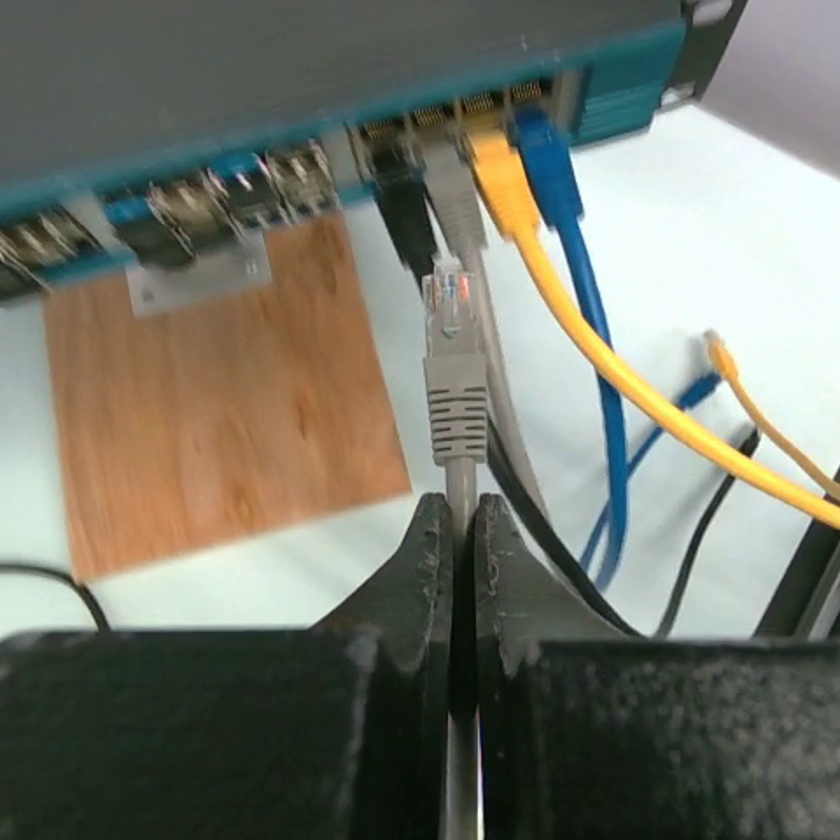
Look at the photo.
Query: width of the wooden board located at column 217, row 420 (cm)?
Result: Best guess: 21.5 cm.
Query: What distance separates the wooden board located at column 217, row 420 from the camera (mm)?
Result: Around 457 mm.
